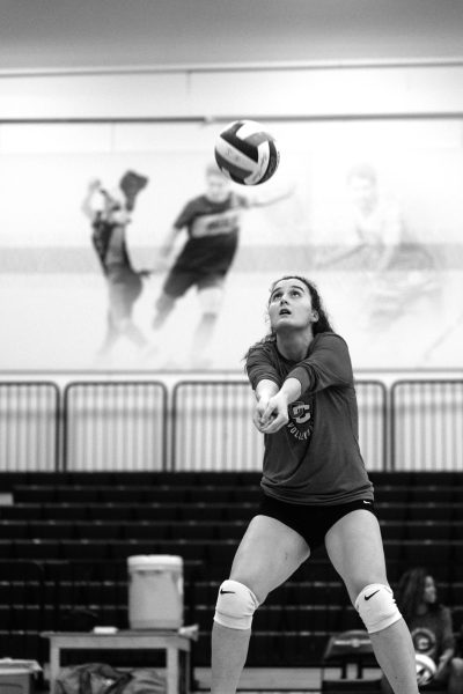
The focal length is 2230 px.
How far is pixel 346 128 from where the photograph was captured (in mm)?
23898

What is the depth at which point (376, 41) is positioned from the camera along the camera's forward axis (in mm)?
23334

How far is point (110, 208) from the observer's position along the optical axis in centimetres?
2382

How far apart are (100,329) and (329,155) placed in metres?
3.05

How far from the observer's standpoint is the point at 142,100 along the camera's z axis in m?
24.3

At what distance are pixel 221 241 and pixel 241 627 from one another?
50.8ft

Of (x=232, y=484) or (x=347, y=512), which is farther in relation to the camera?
(x=232, y=484)

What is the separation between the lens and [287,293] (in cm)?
894

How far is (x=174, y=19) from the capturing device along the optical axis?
22369 mm

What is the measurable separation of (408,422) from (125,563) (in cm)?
647

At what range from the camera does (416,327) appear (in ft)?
76.7

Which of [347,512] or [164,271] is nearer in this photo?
[347,512]

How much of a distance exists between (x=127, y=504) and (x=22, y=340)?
397 centimetres

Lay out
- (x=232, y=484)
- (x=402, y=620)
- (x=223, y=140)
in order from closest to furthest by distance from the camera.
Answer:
1. (x=402, y=620)
2. (x=223, y=140)
3. (x=232, y=484)

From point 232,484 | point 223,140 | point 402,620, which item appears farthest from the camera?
point 232,484

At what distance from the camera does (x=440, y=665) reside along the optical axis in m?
13.9

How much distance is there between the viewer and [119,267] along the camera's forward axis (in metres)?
23.7

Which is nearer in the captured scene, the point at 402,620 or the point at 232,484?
the point at 402,620

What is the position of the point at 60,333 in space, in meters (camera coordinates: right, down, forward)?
(-1.81, -0.14, 23.72)

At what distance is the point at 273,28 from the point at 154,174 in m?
2.18

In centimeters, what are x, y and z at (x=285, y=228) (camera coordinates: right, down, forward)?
(57, -125, 2357)

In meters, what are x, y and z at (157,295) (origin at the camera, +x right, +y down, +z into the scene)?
(-0.78, -0.55, 23.66)

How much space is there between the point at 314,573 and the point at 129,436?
19.7 ft
